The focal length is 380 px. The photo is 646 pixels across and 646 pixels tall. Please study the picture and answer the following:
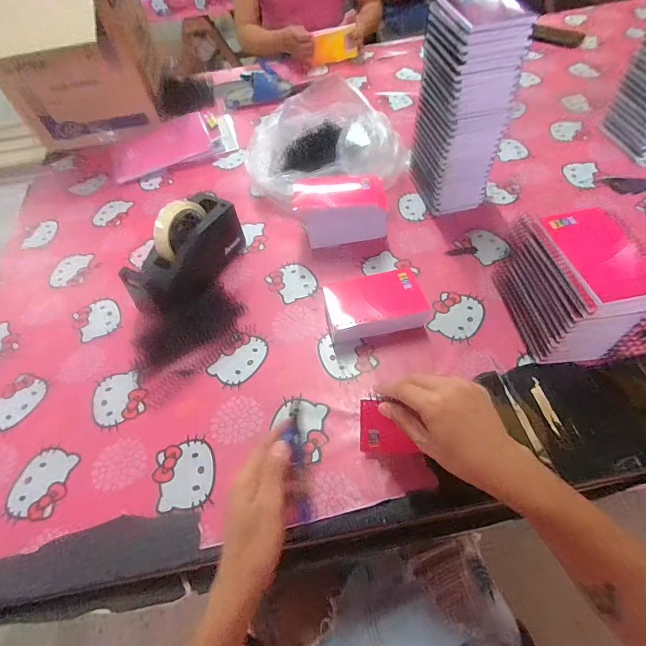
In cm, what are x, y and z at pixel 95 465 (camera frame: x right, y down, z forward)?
(-28.7, 17.9, 48.5)

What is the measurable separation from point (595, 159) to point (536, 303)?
18.44 inches

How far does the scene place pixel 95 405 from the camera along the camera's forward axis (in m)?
0.532

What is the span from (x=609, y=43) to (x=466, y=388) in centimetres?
125.3

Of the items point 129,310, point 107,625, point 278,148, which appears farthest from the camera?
point 107,625

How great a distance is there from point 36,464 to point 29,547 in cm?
9.8

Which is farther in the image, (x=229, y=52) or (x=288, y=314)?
(x=229, y=52)

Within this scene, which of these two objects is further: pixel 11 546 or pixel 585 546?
pixel 11 546

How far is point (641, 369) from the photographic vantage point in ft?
1.620

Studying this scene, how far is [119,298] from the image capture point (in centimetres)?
64.7

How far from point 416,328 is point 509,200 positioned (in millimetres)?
343

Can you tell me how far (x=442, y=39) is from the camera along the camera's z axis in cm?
50.8

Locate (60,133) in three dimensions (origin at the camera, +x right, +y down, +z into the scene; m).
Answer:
(-0.650, -0.470, 0.932)

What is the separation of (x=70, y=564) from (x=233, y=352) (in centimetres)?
29.8

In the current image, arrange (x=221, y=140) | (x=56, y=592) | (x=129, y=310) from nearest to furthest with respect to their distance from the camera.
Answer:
(x=56, y=592)
(x=129, y=310)
(x=221, y=140)

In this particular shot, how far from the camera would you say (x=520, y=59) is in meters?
0.492

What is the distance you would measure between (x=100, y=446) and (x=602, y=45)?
150.5cm

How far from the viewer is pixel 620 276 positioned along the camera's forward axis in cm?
41.2

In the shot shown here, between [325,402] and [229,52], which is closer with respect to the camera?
[325,402]

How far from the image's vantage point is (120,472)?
479 millimetres

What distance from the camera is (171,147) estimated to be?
0.873m

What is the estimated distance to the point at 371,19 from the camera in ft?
4.034

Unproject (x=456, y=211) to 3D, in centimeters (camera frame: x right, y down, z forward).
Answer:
(24.2, -20.3, 68.6)
